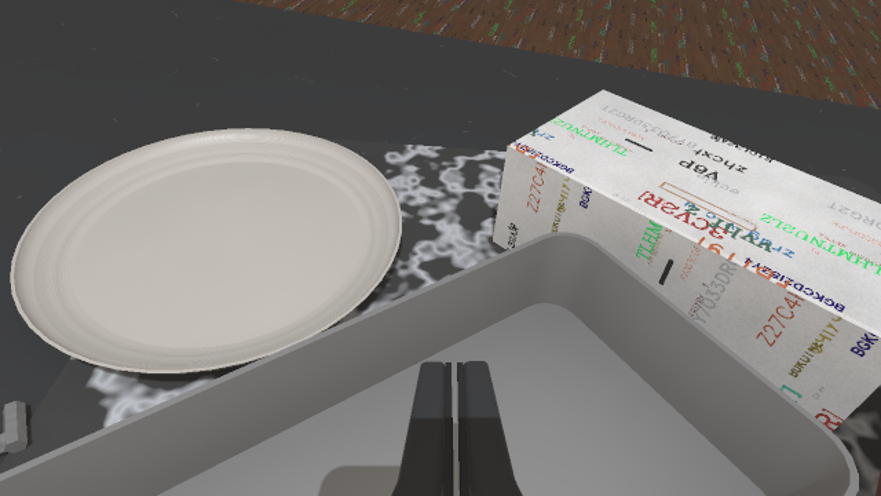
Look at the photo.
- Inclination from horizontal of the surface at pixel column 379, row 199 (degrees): 29
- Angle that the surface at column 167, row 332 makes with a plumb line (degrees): 90
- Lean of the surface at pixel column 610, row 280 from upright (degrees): 0
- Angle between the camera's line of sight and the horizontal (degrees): 42
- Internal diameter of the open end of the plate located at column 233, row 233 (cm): 13.6
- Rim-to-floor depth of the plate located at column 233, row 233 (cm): 0.8
